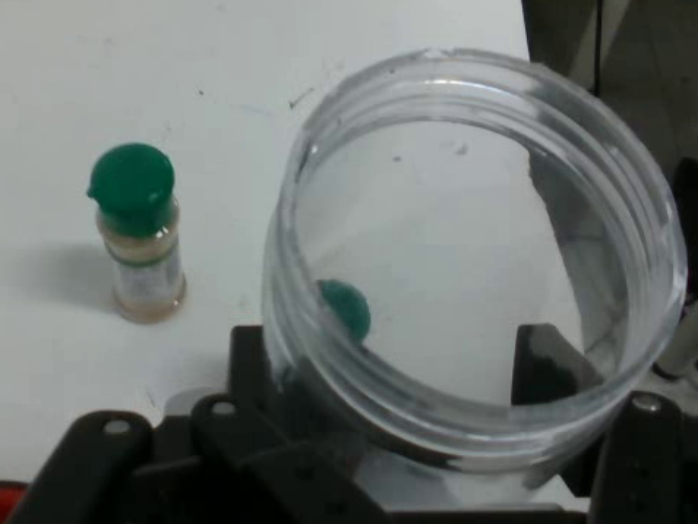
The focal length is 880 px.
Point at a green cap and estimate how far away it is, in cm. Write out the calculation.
Position in the image: (132, 176)
Edge pixels: (130, 144), (130, 234)
Span in the image = 234 − 144 = 90 px
Real span ≈ 4.0 cm
Distance = focal length × real span ÷ span in the image = 880 × 4.0 ÷ 90 = 39.1 cm
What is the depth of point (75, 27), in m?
0.574
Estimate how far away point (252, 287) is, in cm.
46.8
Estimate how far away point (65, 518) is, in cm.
11.4
